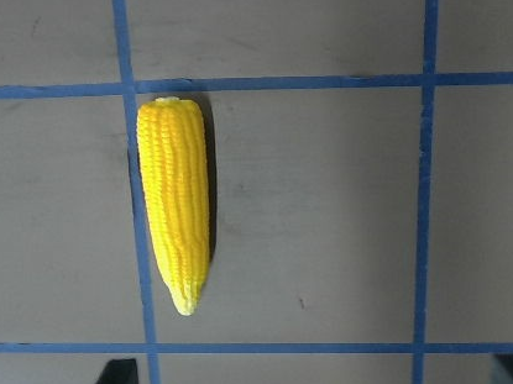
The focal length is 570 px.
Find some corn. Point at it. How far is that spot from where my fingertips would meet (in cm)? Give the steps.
Where the fingertips would meet: at (308, 370), depth ≈ 16.0 cm
Corn: at (171, 137), depth ≈ 42.3 cm
Forward = object depth − fingertip depth = 42.3 − 16.0 = 26.3 cm
Right of the fingertips ≈ -8.2 cm
Down from the fingertips ≈ -7.6 cm
Straight-line distance = √(forward² + right² + down²) = √(26.3² + (-8.2)² + (-7.6)²) = 28.6 cm
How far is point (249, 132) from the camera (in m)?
0.47
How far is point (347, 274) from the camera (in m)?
0.49
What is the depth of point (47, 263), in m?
0.50
